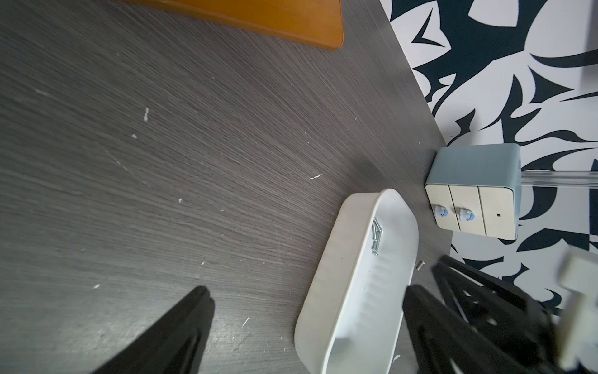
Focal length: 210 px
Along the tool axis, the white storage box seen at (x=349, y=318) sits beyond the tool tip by 148 mm.
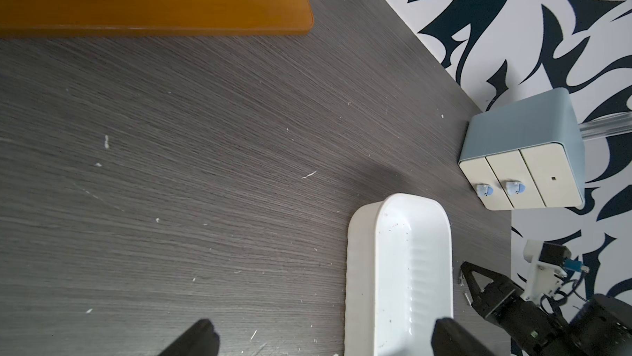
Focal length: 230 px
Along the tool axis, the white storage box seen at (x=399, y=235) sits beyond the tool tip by 248 mm.
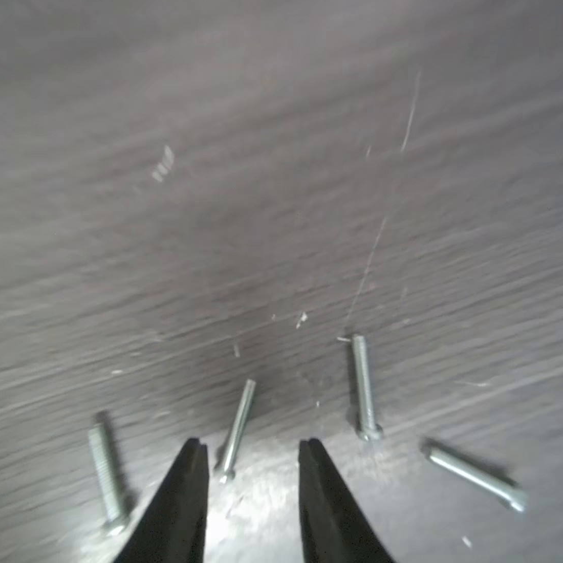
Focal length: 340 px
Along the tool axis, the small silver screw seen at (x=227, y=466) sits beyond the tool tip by 17 mm.
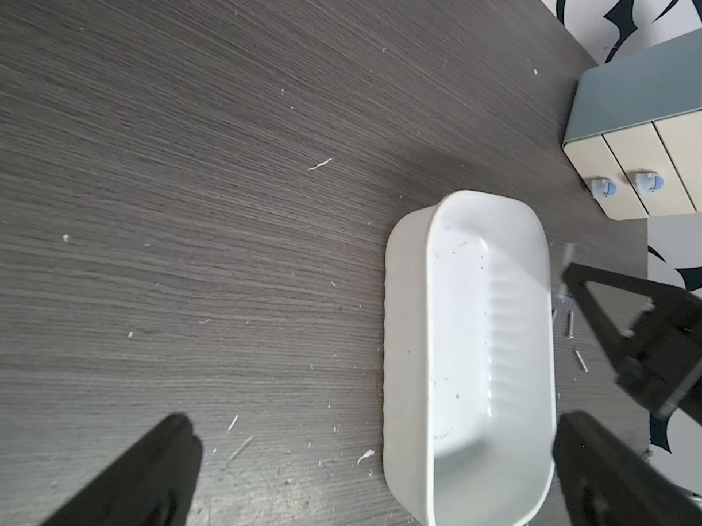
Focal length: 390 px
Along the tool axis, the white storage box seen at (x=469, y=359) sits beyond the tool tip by 210 mm.
